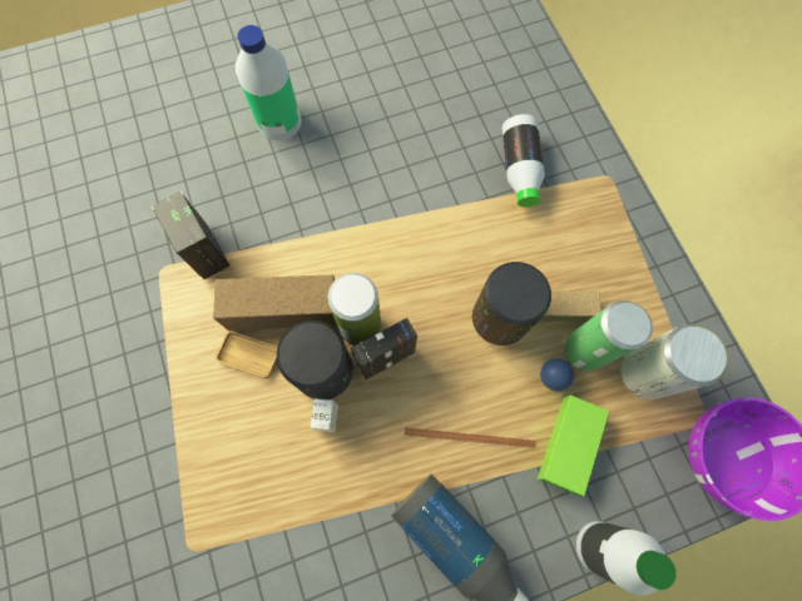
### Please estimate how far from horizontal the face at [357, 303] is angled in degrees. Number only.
0

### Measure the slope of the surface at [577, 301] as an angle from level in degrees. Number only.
0

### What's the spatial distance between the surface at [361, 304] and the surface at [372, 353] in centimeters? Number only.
6

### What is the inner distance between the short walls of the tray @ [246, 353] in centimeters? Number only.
7

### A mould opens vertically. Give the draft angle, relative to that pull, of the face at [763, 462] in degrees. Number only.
90

